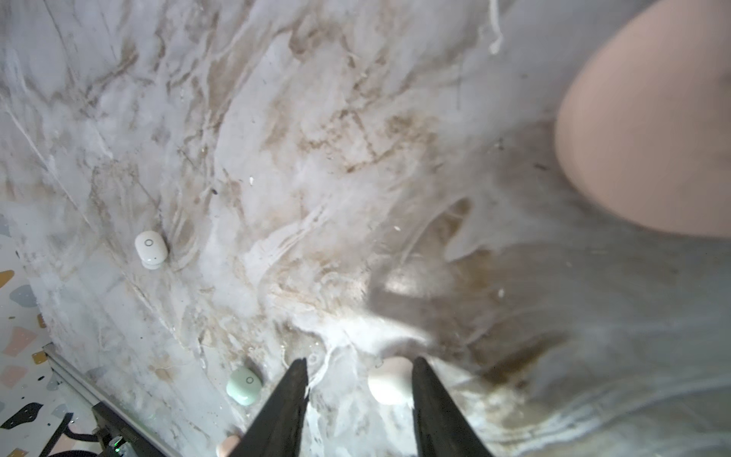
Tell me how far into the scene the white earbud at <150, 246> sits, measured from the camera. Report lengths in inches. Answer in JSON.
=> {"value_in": 6.5}
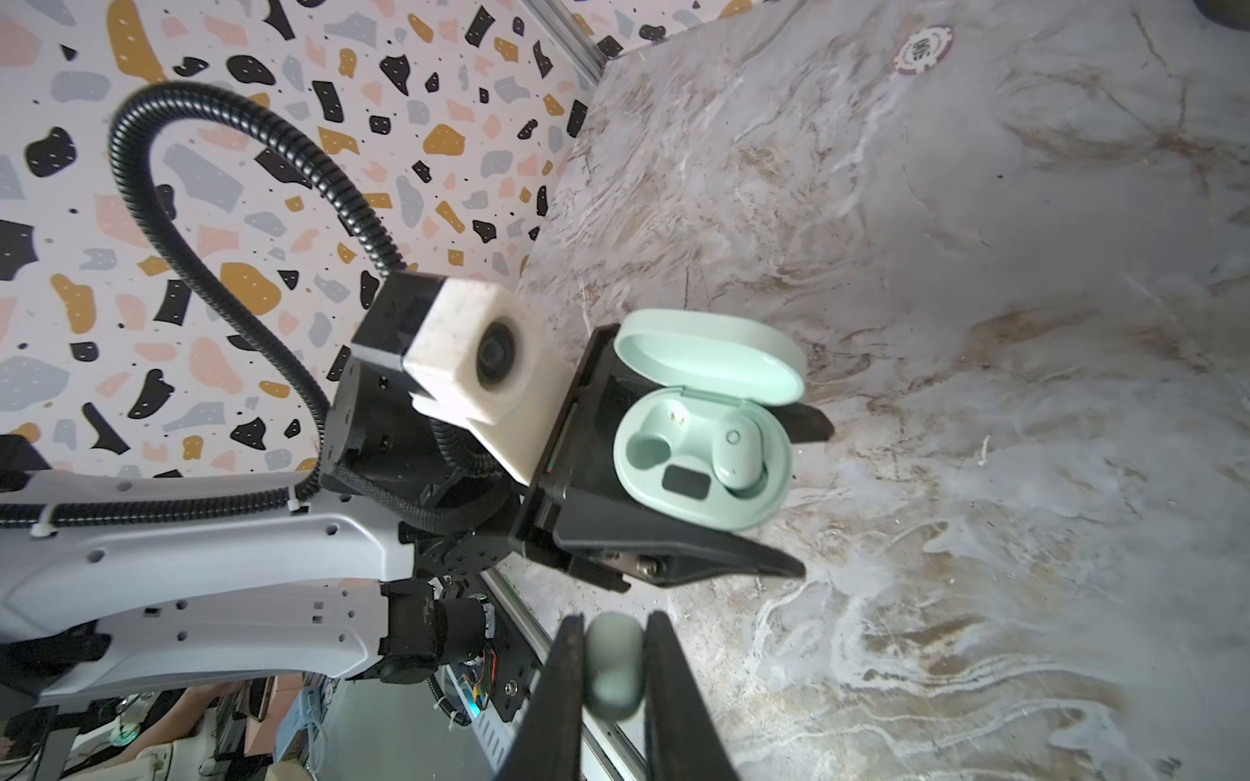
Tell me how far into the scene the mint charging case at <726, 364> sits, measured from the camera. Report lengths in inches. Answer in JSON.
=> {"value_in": 5.1}
